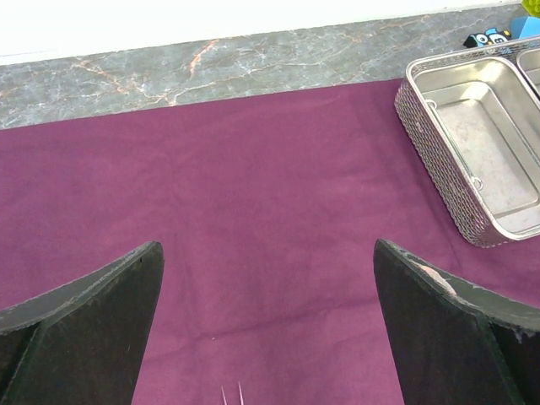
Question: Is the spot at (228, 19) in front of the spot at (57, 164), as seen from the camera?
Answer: No.

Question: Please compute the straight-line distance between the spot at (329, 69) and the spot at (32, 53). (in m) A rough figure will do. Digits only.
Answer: 0.43

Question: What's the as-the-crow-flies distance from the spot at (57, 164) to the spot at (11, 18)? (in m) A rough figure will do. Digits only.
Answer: 0.22

